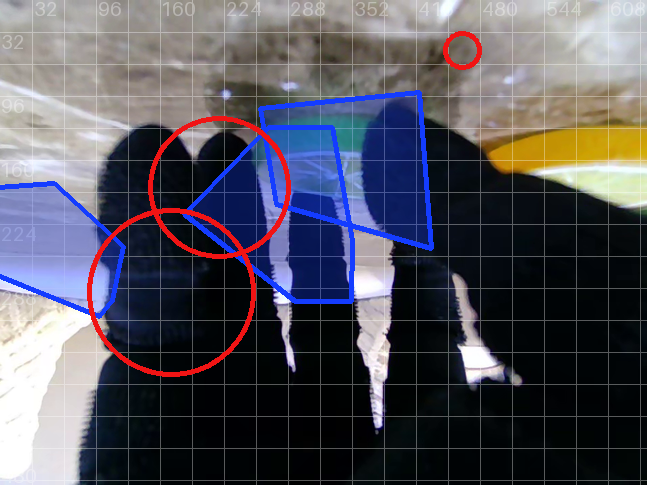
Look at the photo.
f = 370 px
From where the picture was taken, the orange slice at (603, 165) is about 81 millimeters away.
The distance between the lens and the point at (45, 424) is 354 millimeters.
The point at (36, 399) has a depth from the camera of 362 millimeters.
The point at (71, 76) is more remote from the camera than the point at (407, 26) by 23 millimeters.
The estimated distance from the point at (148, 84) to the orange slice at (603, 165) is 101 millimeters.
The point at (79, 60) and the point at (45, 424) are 420 millimeters apart.
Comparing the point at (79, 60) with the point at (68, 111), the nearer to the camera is the point at (79, 60).
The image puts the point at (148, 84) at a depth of 78 millimeters.
